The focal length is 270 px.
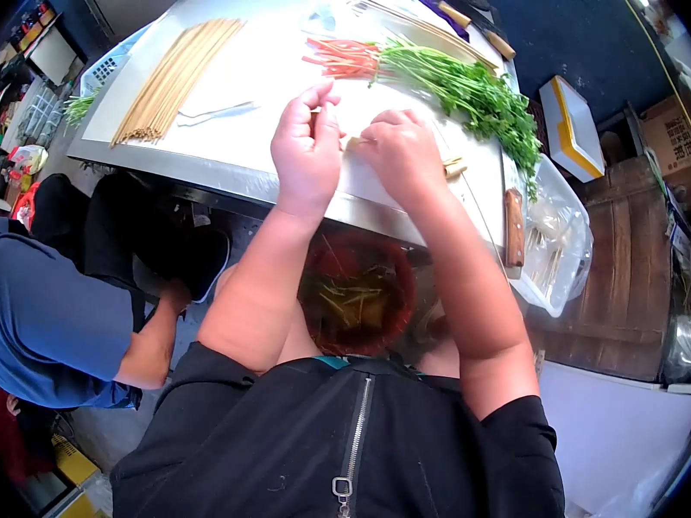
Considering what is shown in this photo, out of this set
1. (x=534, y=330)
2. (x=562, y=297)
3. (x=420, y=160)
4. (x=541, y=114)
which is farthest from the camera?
(x=534, y=330)

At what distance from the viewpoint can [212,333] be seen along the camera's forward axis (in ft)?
0.83

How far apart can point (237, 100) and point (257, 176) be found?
0.14 m

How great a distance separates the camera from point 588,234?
1.432 feet

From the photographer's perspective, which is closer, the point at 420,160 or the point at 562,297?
the point at 420,160

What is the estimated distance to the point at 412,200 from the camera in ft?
0.85

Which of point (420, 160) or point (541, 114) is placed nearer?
point (420, 160)

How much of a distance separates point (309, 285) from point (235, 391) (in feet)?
1.16

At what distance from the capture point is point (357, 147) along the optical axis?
312mm

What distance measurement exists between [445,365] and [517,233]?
0.27 metres

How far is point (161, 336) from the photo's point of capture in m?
0.34

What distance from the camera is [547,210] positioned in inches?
16.85

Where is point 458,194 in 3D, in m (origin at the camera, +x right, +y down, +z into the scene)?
(0.164, -0.092, 0.354)

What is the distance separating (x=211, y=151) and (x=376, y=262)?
425mm

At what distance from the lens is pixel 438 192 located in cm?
25.6

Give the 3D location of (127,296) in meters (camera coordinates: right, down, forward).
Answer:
(-0.288, 0.052, 0.261)

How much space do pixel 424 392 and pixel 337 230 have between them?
401 millimetres

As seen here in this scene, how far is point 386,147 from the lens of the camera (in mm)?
255

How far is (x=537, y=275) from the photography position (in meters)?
0.57

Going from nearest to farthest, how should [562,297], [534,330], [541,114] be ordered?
1. [562,297]
2. [541,114]
3. [534,330]

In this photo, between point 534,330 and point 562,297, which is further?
point 534,330

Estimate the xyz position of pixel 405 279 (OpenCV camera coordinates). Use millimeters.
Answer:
(136, 48, 598)

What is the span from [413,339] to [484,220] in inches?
22.70
